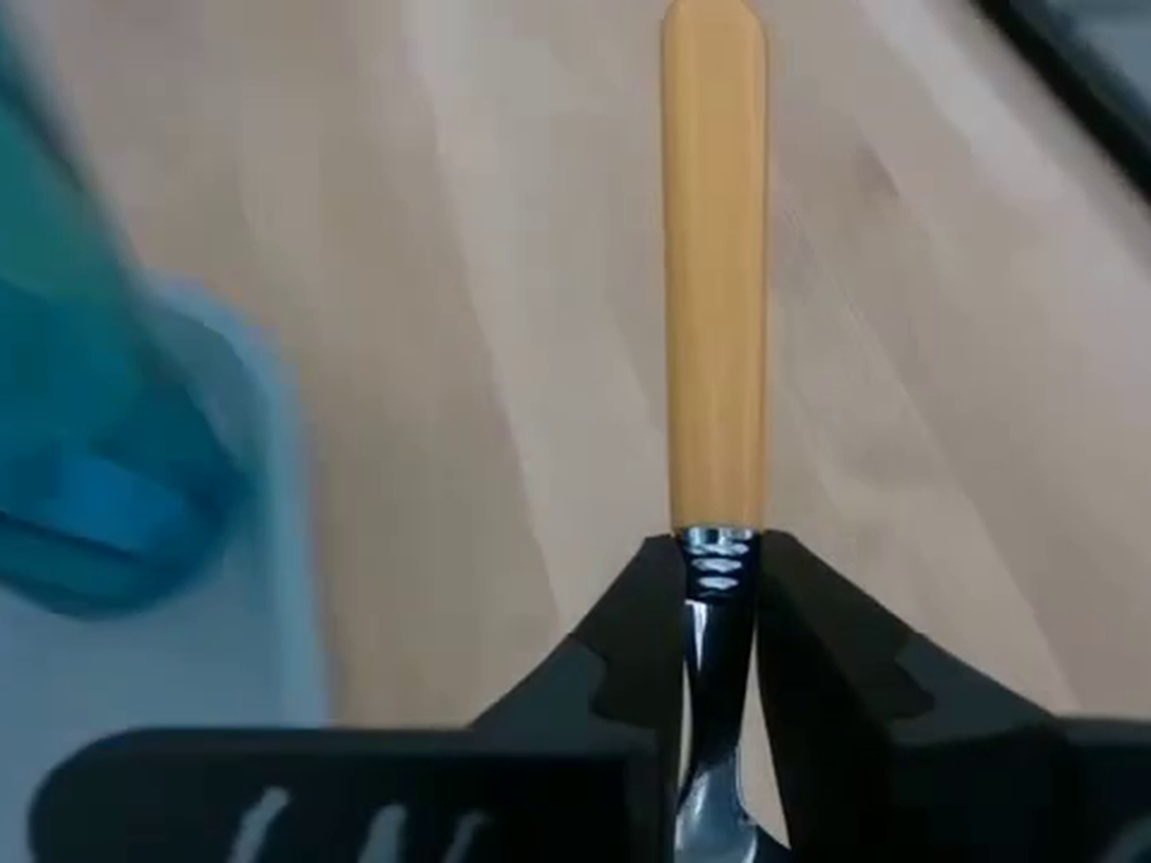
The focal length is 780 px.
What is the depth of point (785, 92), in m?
0.35
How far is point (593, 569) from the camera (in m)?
0.22
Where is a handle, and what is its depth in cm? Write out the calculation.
Location: (703, 39)
Opposite edges: (667, 264), (763, 264)
Size in pixels = 763 − 667 = 96 px
True size ≈ 1.2 cm
Distance from the camera = focal length × true size / size in pixels = 780 × 1.2 / 96 = 9.8 cm
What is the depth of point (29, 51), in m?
0.31
